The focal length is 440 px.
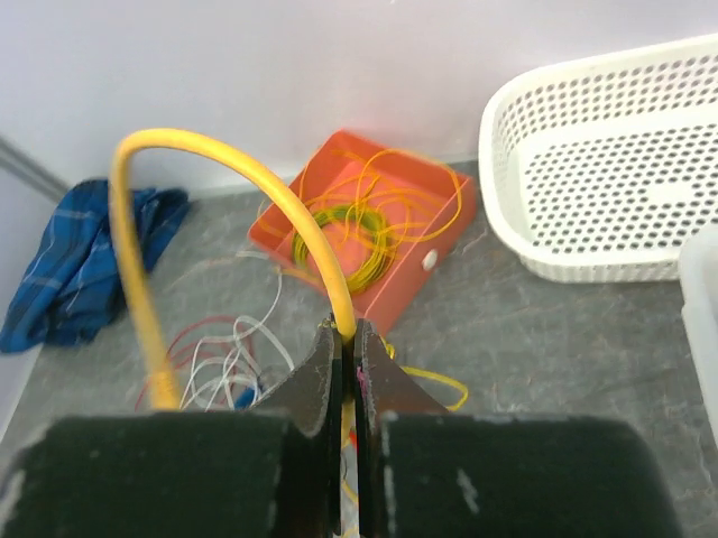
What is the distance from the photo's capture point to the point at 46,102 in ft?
1.859

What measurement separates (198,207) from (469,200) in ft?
1.334

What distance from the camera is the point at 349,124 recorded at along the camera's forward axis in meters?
0.555

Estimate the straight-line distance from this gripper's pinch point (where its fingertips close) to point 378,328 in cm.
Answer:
30.2

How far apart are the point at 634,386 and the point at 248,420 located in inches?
16.93

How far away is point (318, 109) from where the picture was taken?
538 mm

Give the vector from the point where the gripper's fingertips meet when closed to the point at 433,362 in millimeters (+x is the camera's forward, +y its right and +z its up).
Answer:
(290, 79, -72)

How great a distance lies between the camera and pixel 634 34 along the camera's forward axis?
42.0 centimetres

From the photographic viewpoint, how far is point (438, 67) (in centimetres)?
47.3

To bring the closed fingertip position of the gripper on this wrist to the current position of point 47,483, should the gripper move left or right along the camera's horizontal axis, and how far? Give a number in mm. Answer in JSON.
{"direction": "left", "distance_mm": 20}

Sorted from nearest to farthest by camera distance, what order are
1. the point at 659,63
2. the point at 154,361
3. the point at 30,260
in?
the point at 659,63, the point at 154,361, the point at 30,260

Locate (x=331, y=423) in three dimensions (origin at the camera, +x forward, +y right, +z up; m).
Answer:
(0.069, -0.004, -0.024)

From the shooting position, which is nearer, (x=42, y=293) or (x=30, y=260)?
(x=42, y=293)

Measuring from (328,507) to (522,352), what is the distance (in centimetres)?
39.3

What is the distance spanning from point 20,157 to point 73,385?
1.186 feet

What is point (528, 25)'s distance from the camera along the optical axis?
42.2 centimetres

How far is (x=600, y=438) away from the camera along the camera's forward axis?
3.3 centimetres

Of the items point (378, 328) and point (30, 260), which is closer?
point (378, 328)

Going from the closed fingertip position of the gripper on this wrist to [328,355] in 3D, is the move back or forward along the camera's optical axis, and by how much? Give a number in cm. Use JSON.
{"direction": "back", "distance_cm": 4.0}

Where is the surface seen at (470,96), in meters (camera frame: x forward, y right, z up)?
(0.502, 0.131, 0.199)

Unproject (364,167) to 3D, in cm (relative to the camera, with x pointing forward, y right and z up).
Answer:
(58.2, 0.9, 13.6)

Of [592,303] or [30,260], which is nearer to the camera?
[592,303]

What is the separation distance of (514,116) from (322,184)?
24.5cm

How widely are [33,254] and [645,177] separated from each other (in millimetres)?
854

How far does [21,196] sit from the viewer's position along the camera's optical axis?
2.229 feet

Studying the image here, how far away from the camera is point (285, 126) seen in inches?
22.28

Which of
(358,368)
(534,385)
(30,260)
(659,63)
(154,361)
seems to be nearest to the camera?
(358,368)
